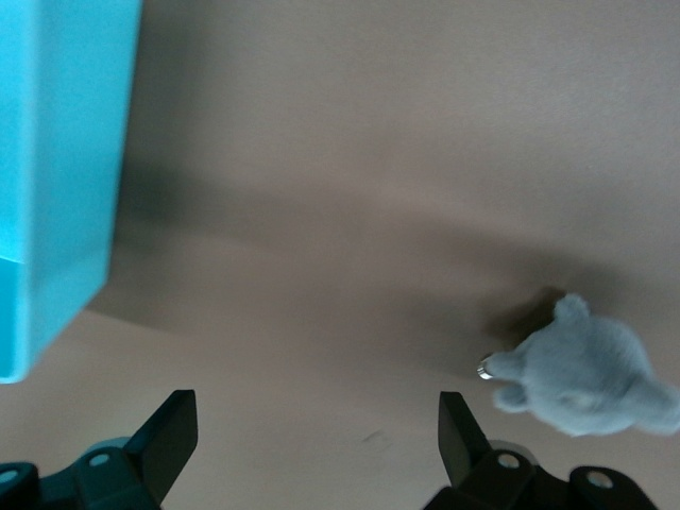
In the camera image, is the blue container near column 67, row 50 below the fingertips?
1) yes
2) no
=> 2
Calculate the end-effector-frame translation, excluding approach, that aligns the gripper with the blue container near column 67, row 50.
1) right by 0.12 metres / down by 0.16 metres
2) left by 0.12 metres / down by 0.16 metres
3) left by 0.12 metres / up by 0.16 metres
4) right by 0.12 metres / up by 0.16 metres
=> 3
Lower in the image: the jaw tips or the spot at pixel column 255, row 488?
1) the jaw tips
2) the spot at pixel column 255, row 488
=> 2
